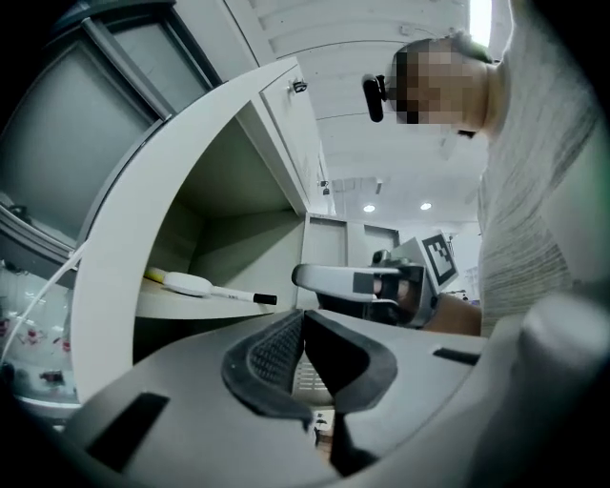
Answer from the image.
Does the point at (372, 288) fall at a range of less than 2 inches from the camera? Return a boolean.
False
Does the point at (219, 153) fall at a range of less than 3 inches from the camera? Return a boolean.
False
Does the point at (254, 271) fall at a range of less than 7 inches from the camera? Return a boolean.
False
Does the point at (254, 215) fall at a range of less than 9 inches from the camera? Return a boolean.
False
